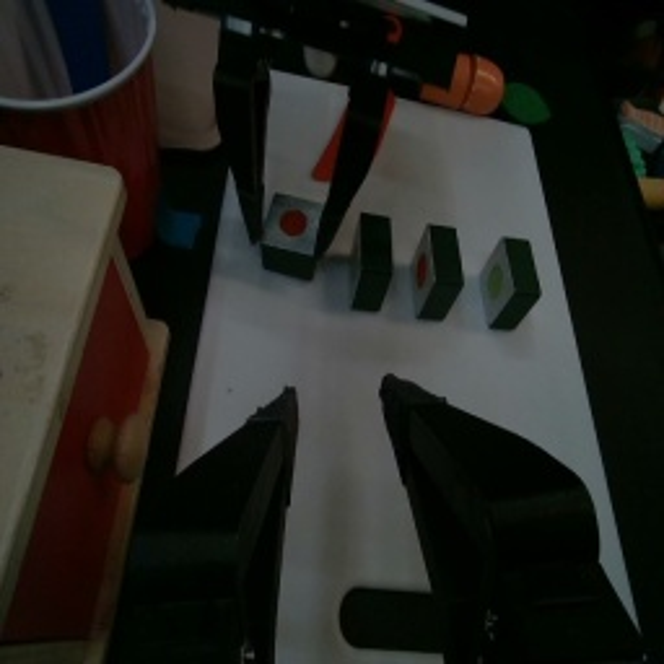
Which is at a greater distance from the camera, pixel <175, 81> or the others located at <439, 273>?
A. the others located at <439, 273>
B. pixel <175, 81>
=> B.
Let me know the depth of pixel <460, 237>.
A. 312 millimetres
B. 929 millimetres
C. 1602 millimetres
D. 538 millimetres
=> A.
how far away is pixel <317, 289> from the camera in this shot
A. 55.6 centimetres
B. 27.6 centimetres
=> B.
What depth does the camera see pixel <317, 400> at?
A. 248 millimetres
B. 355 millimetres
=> A.
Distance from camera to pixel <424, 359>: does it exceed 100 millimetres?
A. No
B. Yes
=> B.
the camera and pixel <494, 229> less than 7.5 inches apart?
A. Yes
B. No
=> B.
